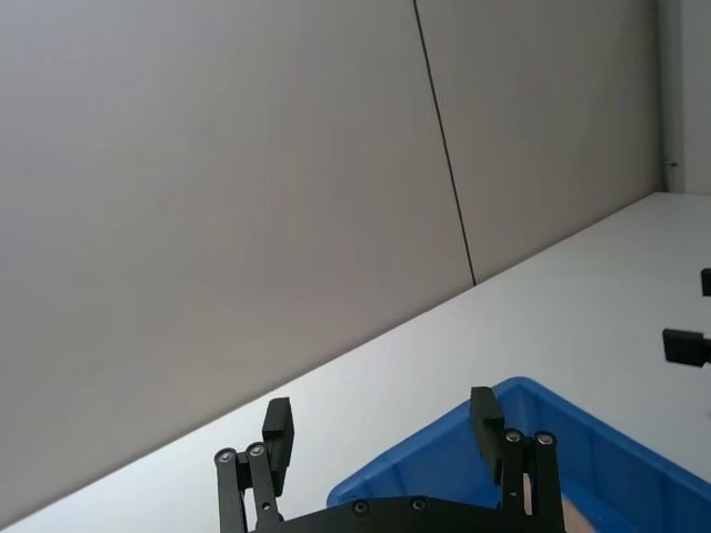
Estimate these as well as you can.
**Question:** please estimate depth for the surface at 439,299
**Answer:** 64.9 cm, roughly.

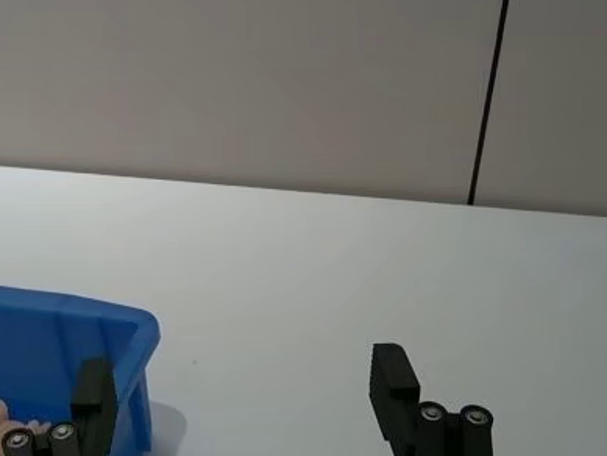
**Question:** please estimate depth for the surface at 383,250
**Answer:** 46.9 cm, roughly.

